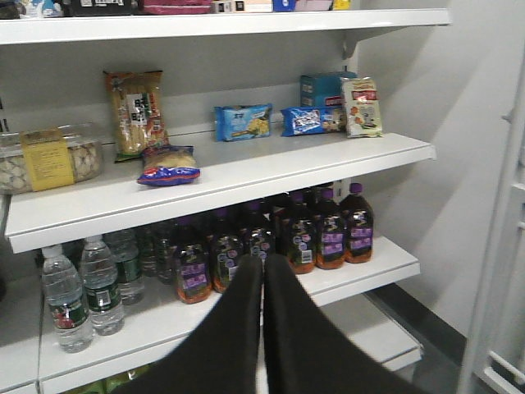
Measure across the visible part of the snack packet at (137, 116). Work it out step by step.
Physical size ≈ 17.9 cm
Opposite edges: (132, 72), (141, 151)
Size in pixels = √((141 − 132)² + (151 − 72)²) = 80 px
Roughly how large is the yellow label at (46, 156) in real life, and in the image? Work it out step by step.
Physical size ≈ 11.7 cm
Opposite edges: (41, 130), (53, 187)
Size in pixels = √((53 − 41)² + (187 − 130)²) = 58 px
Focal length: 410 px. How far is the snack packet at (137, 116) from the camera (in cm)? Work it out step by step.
Distance = focal length × physical size ÷ size in pixels = 410 × 17.9 ÷ 80 = 91.7 cm
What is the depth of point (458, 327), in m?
1.228
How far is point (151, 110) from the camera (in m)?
0.924
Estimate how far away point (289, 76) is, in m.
1.132
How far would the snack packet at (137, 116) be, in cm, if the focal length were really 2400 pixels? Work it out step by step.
Distance = focal length × physical size ÷ size in pixels = 2400 × 17.9 ÷ 80 = 537.0 cm
